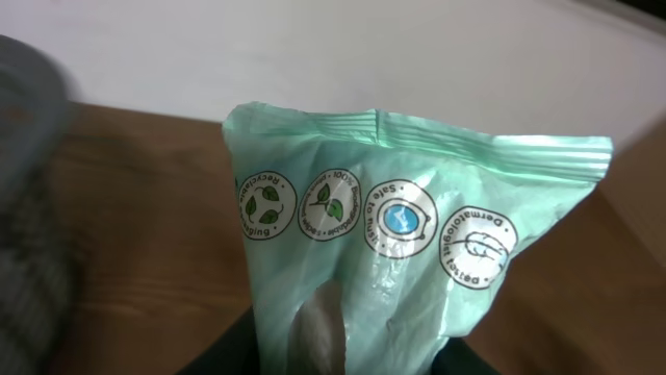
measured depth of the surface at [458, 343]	6.4 cm.
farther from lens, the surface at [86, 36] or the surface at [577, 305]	The surface at [577, 305].
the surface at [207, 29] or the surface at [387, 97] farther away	The surface at [387, 97].
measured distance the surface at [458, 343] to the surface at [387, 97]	59.0 cm.
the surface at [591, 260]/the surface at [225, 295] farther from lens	The surface at [591, 260].
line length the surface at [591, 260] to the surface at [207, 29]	85.8 cm.
